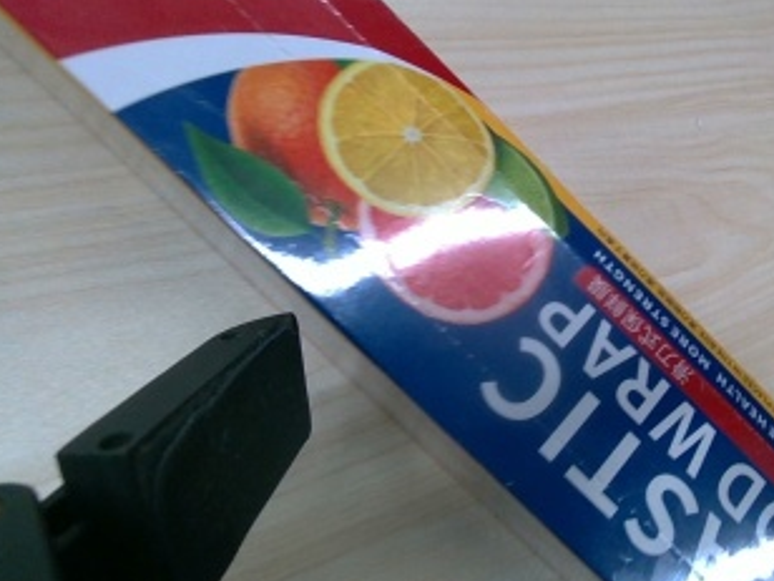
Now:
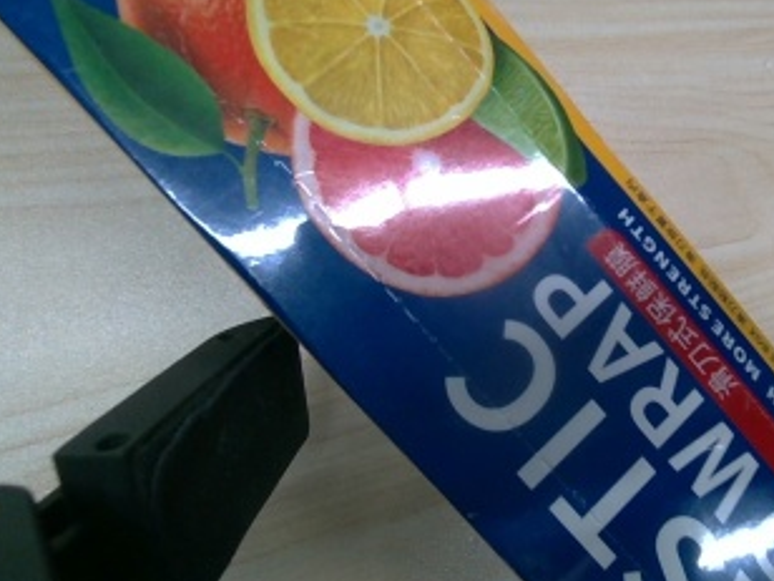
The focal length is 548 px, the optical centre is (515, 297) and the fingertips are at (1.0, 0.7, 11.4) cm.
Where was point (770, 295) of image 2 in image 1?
[722, 311]
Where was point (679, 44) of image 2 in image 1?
[626, 112]
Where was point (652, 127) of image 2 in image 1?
[610, 180]
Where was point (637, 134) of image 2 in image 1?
[599, 187]
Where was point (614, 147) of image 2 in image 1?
[583, 201]
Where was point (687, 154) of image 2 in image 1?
[641, 201]
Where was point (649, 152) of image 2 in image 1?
[610, 201]
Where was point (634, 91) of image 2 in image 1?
[593, 153]
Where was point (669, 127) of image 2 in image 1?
[624, 179]
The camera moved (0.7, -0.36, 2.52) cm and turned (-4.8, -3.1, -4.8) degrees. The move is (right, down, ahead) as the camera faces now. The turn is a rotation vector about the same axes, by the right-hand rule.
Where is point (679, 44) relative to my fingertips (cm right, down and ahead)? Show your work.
In image 1: (626, 112)
Lens distortion: small
Without the rotation = (626, 112) rotated by (4.8, 3.1, 4.8) degrees = (679, 68)
Parallax in y = 68 - 44 = 24 px
Pixels from centre = 68 - 297 = -229 px
Depth = (focal length * move down - pixels from centre * move ahead) / parallax = (548 * (-0.36) - (-229) * 2.52) / 24 = (-197.28 - (-577.08)) / 24 = 379.8 / 24 = 15.8 cm
Right of the camera = (x - centre x) * depth / focal length = (679 - 515) * 15.8 / 548 = 4.7 cm
Down from the camera = (y - centre y) * depth / focal length = (44 - 297) * 15.8 / 548 = -7.3 cm
From the fingertips = (right, down, depth) - fingertips = (4.7, -7.3, 15.8) - (1.0, 0.7, 11.4) = (3.7, -8.0, 4.4) cm
Would the fingertips close on that exact spot? no
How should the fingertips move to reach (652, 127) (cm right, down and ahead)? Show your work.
In image 1: (610, 180)
Lens distortion: small, but the parallax is too slight for a reliable depth
Estimated depth: about 14.6 cm
Right of the camera = (x - centre x) * depth / focal length = (652 - 515) * 14.6 / 548 = 3.6 cm
Down from the camera = (y - centre y) * depth / focal length = (127 - 297) * 14.6 / 548 = -4.5 cm
From the fingertips = (right, down, depth) - fingertips = (3.6, -4.5, 14.6) - (1.0, 0.7, 11.4) = (2.6, -5.2, 3.2) cm
Would the fingertips close on that exact spot? no
